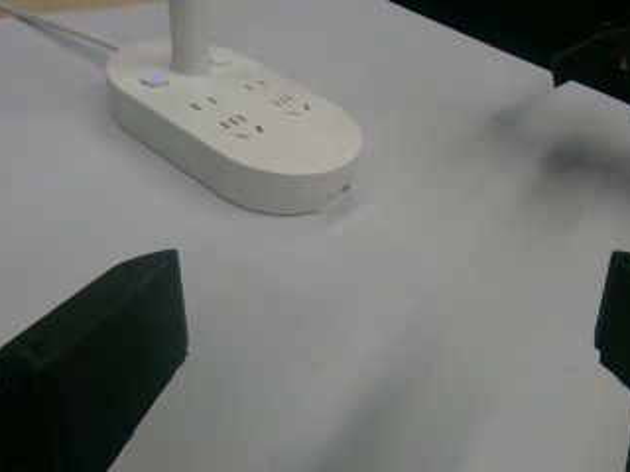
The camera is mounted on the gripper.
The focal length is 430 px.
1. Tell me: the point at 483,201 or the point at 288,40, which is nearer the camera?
the point at 483,201
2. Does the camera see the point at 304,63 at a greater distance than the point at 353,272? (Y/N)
Y
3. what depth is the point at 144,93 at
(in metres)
0.259 m
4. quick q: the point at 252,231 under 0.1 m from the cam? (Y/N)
N
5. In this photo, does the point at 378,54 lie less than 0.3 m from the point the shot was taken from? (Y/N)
N
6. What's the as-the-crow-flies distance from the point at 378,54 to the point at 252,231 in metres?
0.304 m
